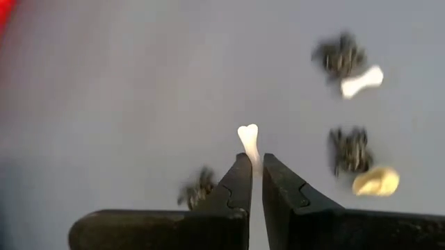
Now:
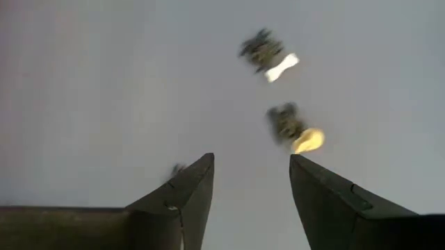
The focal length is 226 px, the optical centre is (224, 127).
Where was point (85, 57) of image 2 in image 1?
[134, 23]
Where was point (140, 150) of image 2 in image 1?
[167, 142]
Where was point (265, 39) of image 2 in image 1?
[346, 44]
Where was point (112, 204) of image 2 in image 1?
[120, 197]
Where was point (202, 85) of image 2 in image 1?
[258, 83]
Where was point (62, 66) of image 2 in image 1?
[108, 28]
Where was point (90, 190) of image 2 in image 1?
[100, 174]
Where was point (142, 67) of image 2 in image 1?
[194, 47]
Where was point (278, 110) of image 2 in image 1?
[343, 134]
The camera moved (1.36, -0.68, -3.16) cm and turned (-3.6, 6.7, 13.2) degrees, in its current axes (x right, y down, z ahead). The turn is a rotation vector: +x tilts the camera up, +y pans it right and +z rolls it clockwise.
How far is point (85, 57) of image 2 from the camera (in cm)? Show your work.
In image 1: (134, 23)
Lens distortion: small
With the camera's turn undone = (134, 23) rotated by (3.6, -6.7, -13.2) degrees = (73, 27)
Shift in y = 27 - 57 = -30 px
Pixels from centre = 27 - 127 = -100 px
Depth = (focal length * move down - pixels from centre * move ahead) / shift = (226 * (-0.68) - (-100) * (-3.16)) / (-30) = (-153.68 - 316) / (-30) = -469.68 / (-30) = 15.7 cm
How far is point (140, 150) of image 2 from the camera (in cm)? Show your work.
In image 1: (167, 142)
Lens distortion: small
With the camera's turn undone = (167, 142) rotated by (3.6, -6.7, -13.2) degrees = (142, 144)
Shift in y = 144 - 150 = -6 px, too small to triangulate
Depth: about 16.8 cm
